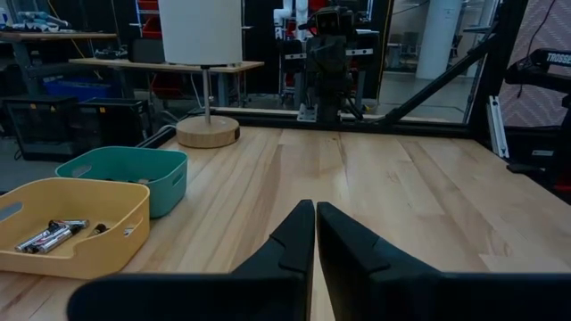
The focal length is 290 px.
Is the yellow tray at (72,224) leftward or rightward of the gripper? left
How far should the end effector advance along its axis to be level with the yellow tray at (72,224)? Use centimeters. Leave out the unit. 20.2
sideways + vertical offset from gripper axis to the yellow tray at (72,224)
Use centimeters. left: 27.0 / down: 13.2
